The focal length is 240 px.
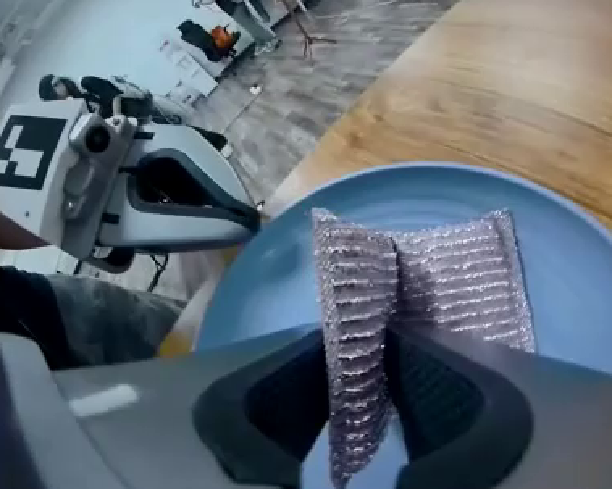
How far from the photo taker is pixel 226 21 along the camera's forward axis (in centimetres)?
291.6

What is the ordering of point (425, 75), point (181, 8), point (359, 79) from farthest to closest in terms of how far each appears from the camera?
1. point (181, 8)
2. point (359, 79)
3. point (425, 75)

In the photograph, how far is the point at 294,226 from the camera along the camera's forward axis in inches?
6.67

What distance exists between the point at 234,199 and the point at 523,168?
0.592ft

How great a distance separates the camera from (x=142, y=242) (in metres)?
0.149

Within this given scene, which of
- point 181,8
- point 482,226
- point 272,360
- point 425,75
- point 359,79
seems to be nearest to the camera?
point 272,360

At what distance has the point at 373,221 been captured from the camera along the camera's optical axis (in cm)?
14.1

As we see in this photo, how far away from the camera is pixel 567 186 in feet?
0.272

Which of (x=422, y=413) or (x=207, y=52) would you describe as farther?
(x=207, y=52)

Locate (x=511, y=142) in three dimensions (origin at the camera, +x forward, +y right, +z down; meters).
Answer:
(0.110, 0.128, -0.062)

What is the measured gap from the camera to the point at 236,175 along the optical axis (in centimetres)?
15.9

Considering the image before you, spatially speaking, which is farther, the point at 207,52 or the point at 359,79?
the point at 207,52

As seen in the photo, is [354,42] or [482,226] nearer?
[482,226]

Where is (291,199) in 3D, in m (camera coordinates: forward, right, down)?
(0.217, -0.014, -0.040)

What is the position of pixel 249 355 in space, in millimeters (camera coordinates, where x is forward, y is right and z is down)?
(78, -19, 35)

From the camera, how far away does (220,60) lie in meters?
3.210

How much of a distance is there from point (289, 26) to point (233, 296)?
14.237 feet

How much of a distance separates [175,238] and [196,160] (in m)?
0.053

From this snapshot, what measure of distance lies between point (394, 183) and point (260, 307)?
12.9cm

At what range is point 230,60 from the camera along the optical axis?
327.2cm

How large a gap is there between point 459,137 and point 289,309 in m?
0.169

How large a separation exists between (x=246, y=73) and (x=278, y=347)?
3728 mm

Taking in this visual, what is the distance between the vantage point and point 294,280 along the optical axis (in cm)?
17.5
